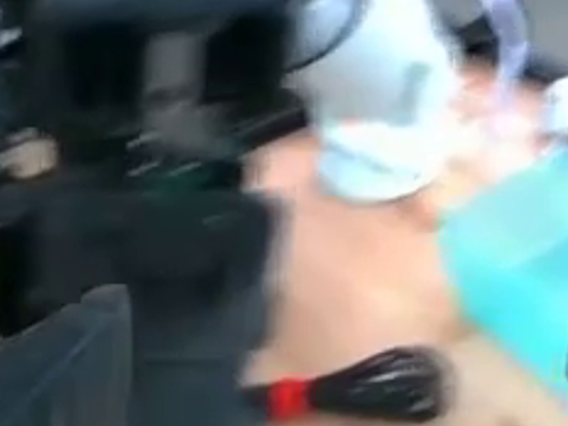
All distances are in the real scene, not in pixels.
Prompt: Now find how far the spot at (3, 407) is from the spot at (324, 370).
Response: Estimated: 0.439 m.

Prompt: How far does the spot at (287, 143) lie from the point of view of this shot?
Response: 0.725 m, roughly.

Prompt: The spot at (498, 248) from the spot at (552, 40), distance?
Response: Estimated: 2.262 m.

